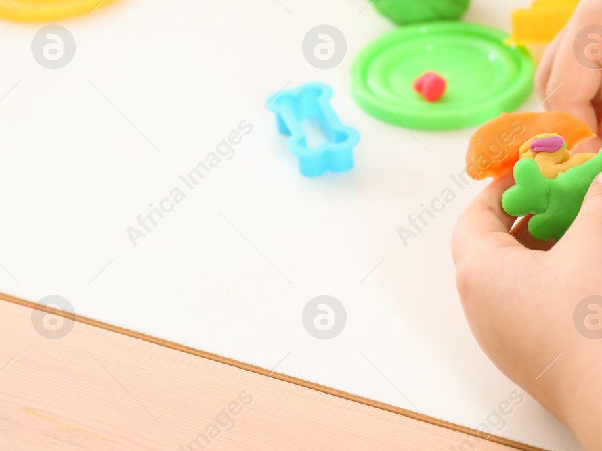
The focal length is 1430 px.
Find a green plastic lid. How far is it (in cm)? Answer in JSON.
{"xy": [451, 58], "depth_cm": 58.6}
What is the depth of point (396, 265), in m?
0.495
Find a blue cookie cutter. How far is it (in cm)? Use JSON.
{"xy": [328, 121], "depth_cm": 54.5}
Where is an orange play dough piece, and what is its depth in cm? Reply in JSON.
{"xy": [514, 136], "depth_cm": 47.6}
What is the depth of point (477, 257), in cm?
45.0
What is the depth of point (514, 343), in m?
0.438
